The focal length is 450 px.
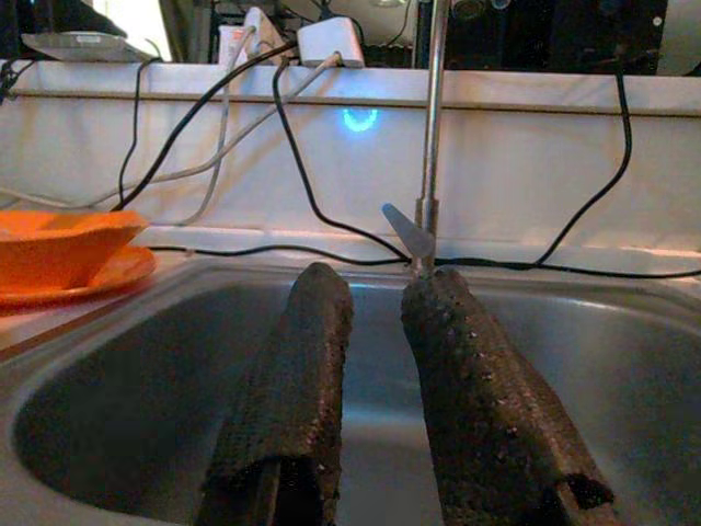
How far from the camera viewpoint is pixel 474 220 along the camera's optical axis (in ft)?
1.791

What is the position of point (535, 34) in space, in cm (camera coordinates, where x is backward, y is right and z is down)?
(-55.2, 23.5, -28.0)

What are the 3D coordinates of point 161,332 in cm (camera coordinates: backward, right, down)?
(-35.9, -15.4, 6.2)

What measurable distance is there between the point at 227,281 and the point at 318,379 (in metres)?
0.410

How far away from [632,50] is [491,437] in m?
0.627

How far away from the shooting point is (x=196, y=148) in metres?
0.535

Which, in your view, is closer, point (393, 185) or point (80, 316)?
point (80, 316)

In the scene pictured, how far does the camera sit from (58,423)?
23.9 cm

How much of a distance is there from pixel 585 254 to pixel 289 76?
1.347 feet

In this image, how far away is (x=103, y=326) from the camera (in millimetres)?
310

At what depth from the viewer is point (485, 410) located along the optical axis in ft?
0.204

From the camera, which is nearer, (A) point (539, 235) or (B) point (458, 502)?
(B) point (458, 502)

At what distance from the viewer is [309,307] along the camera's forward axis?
0.253ft

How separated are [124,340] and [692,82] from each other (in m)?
0.606

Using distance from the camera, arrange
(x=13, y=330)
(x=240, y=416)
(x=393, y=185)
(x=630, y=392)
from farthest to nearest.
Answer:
(x=393, y=185)
(x=630, y=392)
(x=13, y=330)
(x=240, y=416)

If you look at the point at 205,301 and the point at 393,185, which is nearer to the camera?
the point at 205,301

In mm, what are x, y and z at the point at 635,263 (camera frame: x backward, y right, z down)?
(-525, 345, 9)

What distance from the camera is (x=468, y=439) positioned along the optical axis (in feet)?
0.211

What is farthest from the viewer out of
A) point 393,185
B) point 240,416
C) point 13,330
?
point 393,185

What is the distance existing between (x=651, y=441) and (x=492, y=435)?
422 millimetres

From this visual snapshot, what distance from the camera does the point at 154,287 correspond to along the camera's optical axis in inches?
16.09

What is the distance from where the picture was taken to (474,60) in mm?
576

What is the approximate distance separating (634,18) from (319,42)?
381 millimetres
